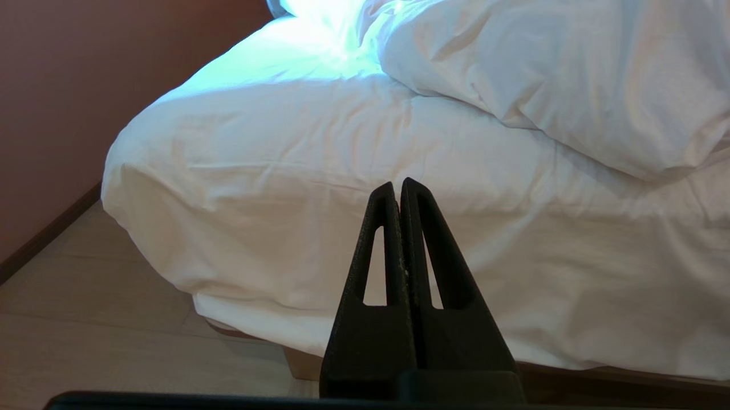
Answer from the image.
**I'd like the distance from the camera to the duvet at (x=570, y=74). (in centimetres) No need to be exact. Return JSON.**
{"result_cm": 34}

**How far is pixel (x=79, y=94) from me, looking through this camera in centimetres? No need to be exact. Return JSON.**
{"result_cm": 122}

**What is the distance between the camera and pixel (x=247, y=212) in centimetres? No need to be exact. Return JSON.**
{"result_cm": 44}

